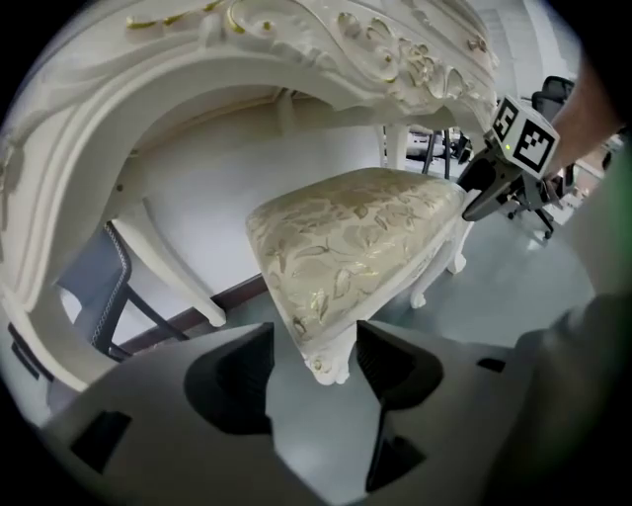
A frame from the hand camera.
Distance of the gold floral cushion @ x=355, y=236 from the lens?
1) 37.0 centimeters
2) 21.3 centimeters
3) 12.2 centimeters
3) 12.2 centimeters
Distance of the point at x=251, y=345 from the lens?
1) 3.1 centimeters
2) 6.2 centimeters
2) 6.2 centimeters
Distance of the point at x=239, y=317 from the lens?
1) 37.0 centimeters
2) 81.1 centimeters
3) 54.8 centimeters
3) 54.8 centimeters
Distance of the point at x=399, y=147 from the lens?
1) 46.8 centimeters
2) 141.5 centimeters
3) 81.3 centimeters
1) 46.8 centimeters
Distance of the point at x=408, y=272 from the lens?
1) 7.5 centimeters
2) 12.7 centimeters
2) 12.7 centimeters
